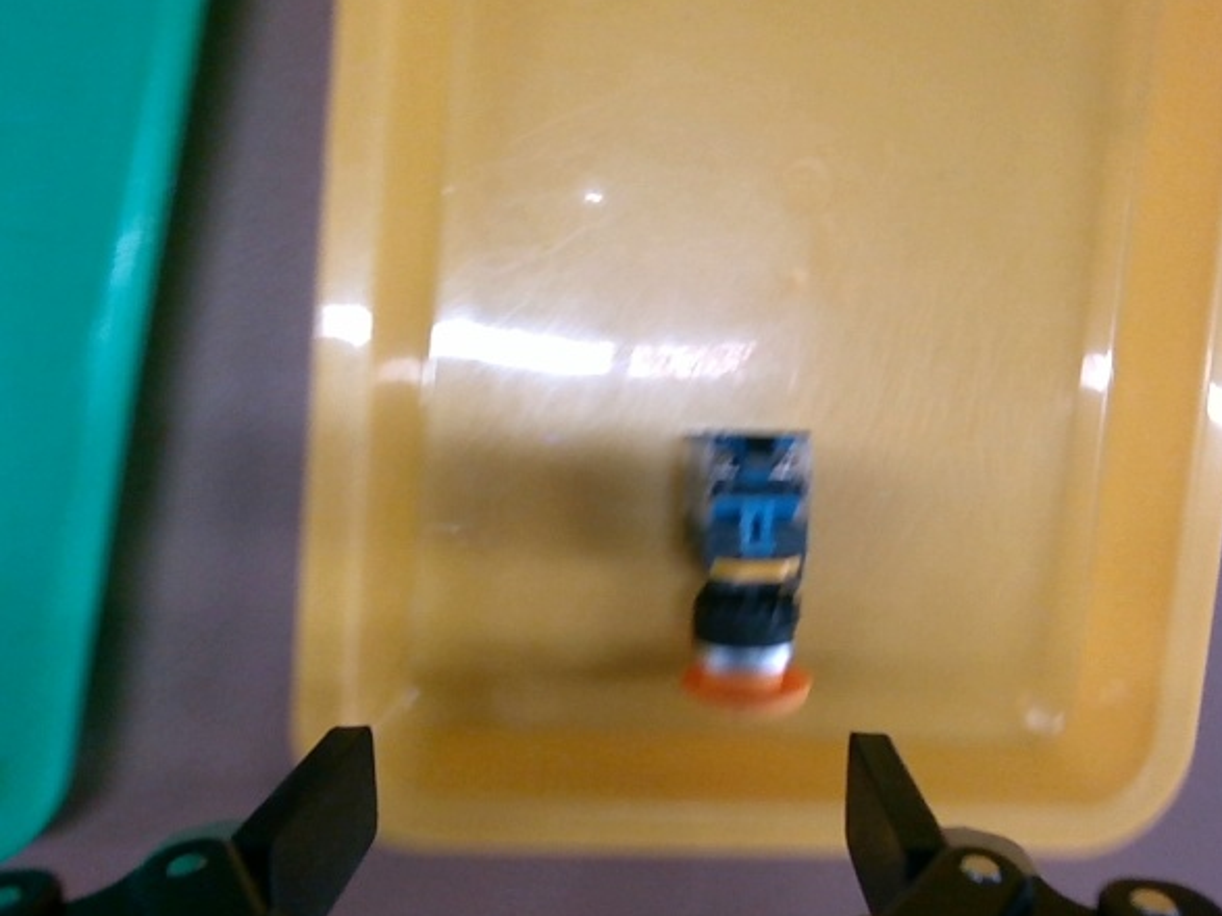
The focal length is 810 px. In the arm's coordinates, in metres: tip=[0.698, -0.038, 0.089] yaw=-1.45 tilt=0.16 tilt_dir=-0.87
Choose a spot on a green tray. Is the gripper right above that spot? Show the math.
Green tray: pixel (98, 34)
Where the gripper would land: (597, 646)
Error right in the picture ≈ -0.133 m
Error up in the picture ≈ 0.176 m
Picture right, in the arm's axes = (cos(yaw), sin(yaw)) = (cos(-1.45), sin(-1.45)) = (0.121, -0.993)
Picture up, in the arm's axes = (-sin(yaw), cos(yaw)) = (0.993, 0.121)
Move = error right × picture right + error up × picture up = -0.133 × (0.121, -0.993) + 0.176 × (0.993, 0.121) = (0.159, 0.153) m
Goal = tip + move = (0.698, -0.038) + (0.159, 0.153) = (0.857, 0.115) m
Distance to move = √(0.159² + 0.153²) = 0.221 m
Lined up (within 0.02 m)? 0.221 ≥ 0.02, so no
